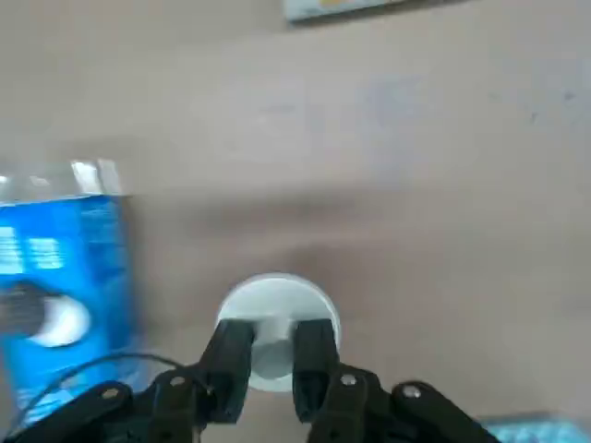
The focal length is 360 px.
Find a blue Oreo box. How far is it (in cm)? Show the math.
Location: (66, 306)
Edge pixels: (51, 200), (72, 368)
Size in pixels = sqrt((72 - 51)^2 + (368 - 200)^2) = 169 px
Actual size ≈ 11.1 cm
Depth = focal length * actual size / size in pixels = 360 * 11.1 / 169 = 23.6 cm
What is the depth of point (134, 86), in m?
0.283
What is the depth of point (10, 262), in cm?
22.1
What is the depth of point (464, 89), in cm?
28.9
